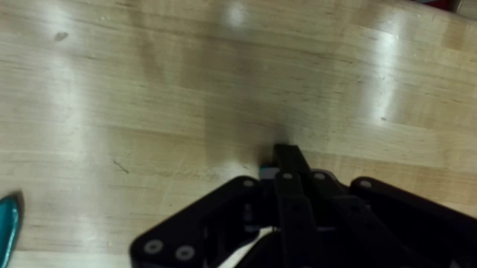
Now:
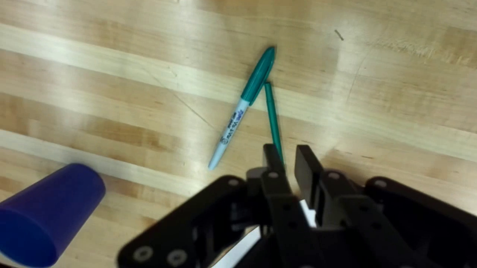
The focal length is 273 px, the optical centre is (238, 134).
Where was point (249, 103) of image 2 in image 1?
out of view
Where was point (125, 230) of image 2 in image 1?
out of view
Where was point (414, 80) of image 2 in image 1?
hidden
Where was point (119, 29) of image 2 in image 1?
out of view
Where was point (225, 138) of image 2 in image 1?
out of view
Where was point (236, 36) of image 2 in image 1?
out of view
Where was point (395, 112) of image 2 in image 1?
hidden
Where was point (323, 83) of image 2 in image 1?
[114, 233]
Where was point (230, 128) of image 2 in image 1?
out of view
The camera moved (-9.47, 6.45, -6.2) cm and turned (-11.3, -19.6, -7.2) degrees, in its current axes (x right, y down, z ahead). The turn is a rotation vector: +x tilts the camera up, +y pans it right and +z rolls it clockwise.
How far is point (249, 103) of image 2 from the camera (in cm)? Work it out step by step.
Match in image 1: out of view, so can't triangulate
Depth by eye ≈ 26.0 cm
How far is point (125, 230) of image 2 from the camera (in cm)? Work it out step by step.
Match in image 1: out of view, so can't triangulate
Depth by eye ≈ 38.3 cm
